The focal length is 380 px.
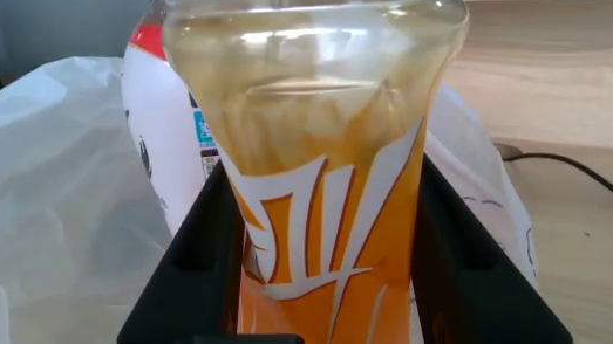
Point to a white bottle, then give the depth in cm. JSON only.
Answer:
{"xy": [161, 133], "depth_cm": 13.5}

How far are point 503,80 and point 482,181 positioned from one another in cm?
26.6

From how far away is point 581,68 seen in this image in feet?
1.292

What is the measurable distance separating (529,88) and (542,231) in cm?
18.9

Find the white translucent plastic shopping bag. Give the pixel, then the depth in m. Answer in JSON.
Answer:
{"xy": [14, 193], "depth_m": 0.184}

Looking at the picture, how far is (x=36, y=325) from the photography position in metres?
0.196

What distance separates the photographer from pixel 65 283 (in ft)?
0.705

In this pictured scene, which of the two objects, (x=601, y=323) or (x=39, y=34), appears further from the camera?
(x=39, y=34)

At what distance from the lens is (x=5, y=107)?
15.6 cm

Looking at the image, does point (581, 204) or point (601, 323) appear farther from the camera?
point (581, 204)

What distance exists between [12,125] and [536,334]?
0.608 ft

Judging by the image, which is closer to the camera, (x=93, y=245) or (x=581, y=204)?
(x=93, y=245)

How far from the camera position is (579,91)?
0.404m

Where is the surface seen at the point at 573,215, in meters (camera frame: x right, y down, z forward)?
(0.214, 0.035, 0.314)

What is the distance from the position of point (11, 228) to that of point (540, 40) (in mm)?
466

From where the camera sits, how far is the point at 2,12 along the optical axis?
1.312ft

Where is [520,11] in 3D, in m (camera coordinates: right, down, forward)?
(0.213, -0.161, 0.387)

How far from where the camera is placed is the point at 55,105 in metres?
0.165

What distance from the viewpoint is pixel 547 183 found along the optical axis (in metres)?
0.357
